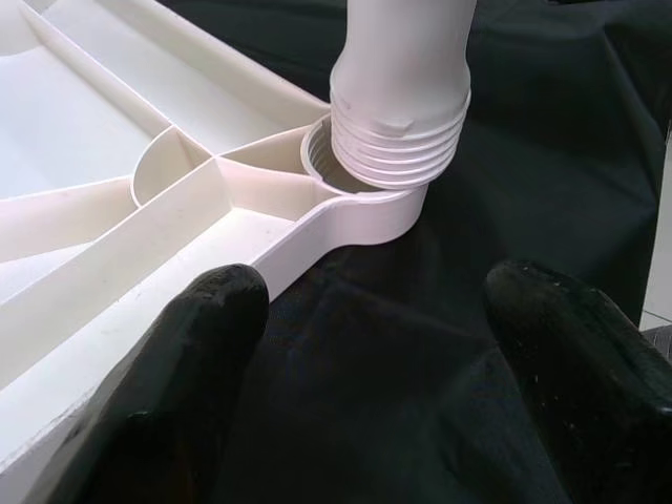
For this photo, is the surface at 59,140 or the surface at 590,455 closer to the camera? surface at 590,455
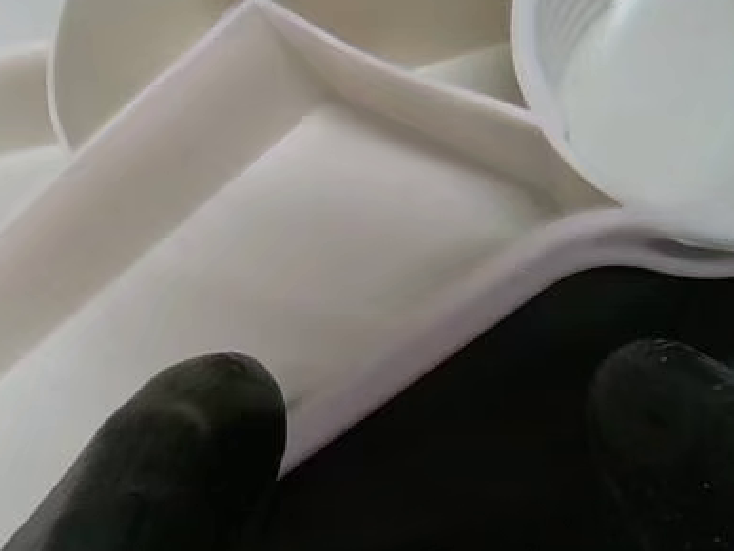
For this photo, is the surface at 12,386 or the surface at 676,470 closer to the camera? surface at 676,470
